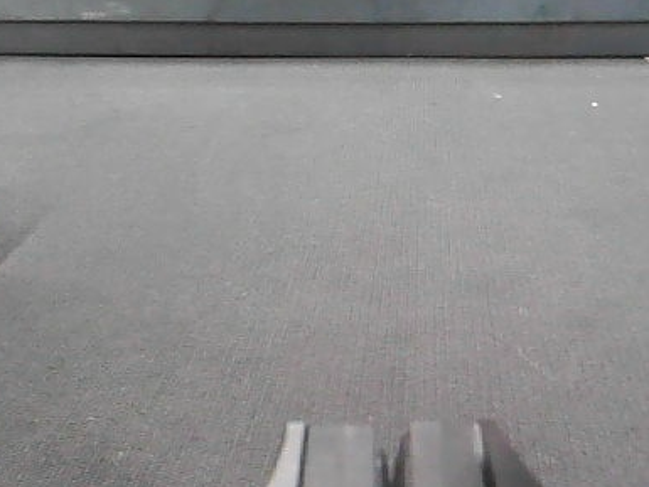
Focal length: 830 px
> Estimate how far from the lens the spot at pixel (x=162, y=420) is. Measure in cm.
35.7 cm
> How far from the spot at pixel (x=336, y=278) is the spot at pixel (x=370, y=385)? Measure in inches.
4.2 in
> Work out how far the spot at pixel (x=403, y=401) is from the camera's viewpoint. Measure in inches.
14.2 in
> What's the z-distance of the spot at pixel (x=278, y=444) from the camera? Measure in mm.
337 mm
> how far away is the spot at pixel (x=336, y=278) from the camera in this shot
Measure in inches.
18.4 in
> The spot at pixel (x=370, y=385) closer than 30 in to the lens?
Yes
